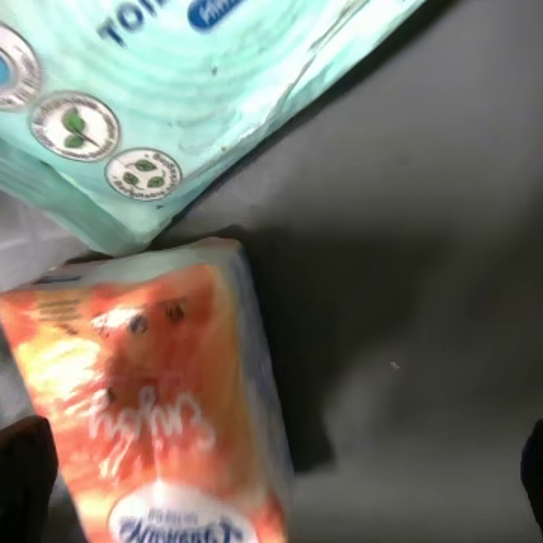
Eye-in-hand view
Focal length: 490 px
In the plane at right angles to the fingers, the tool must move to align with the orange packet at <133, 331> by 0.029 m to the left and 0.019 m up.
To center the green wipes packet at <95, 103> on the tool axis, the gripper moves 0.030 m to the left and 0.062 m up.
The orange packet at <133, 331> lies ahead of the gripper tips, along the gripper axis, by 0.012 m.
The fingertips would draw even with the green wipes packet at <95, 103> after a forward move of 0.014 m.
